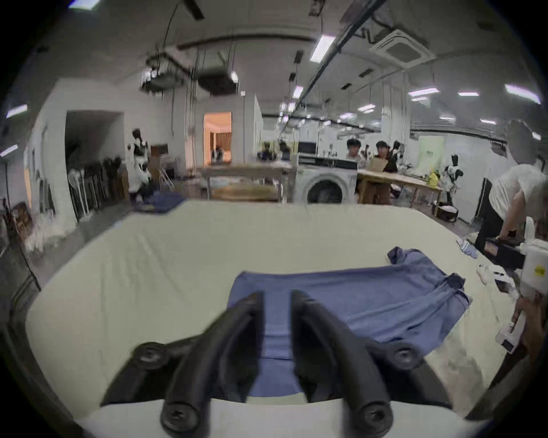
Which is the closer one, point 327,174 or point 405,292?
point 405,292

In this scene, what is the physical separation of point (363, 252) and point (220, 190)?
5.304 ft

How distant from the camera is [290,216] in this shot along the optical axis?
0.785 metres

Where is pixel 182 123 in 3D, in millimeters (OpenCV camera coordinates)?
(-3202, -3343, 4442)

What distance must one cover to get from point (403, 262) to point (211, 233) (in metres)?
0.655

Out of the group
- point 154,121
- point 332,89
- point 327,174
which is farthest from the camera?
point 332,89

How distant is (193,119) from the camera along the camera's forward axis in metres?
4.880

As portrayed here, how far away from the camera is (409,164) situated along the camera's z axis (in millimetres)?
3220

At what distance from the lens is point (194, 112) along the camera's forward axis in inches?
189.50

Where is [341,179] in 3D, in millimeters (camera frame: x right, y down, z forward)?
(608, -366, 1370)

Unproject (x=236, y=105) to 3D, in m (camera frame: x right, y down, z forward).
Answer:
(-1.404, -4.221, 4.954)

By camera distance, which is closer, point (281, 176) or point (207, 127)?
point (281, 176)

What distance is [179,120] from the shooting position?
4.367 m

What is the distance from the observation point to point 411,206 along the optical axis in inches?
85.15

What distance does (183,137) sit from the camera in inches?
182.93

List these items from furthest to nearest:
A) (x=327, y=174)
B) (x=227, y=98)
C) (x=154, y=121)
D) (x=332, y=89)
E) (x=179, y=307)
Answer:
(x=332, y=89)
(x=227, y=98)
(x=154, y=121)
(x=327, y=174)
(x=179, y=307)

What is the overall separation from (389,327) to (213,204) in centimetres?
93.6

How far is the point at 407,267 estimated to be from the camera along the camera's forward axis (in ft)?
1.184

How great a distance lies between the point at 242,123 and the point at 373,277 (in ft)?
20.795

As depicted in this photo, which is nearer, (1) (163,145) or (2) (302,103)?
(1) (163,145)

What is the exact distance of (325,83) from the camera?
6.265 metres

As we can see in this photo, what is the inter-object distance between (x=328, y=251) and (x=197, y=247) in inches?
16.69

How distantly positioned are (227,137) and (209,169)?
5280mm
